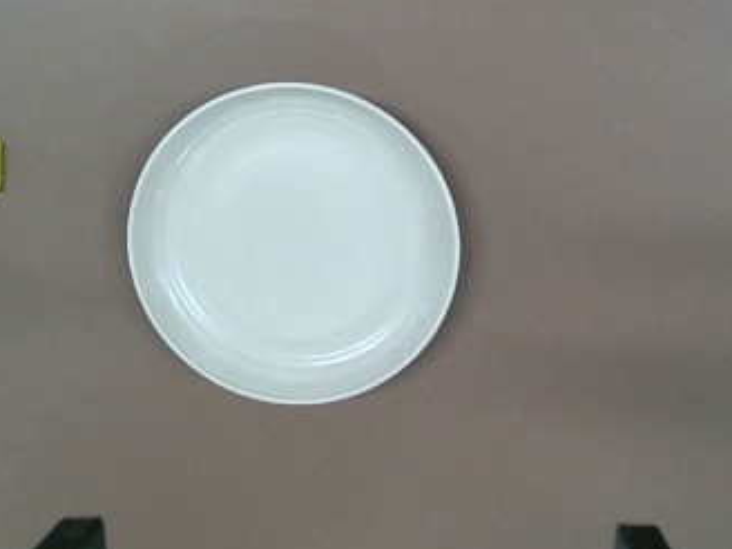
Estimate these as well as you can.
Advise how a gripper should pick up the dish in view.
Grip it gently by the rim and keep it level, since it could chip or break if dropped.
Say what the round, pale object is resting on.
It is resting on a plain brownish-grey surface.
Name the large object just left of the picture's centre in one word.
Plate
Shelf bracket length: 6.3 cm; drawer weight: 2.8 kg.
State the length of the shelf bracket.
6.3 cm
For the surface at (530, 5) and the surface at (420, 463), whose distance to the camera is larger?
The surface at (420, 463).
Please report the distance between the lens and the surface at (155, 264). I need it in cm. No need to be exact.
Approximately 54 centimeters.
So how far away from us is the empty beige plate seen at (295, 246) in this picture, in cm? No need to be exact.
Approximately 54 centimeters.
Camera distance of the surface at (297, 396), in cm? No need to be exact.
Approximately 55 centimeters.
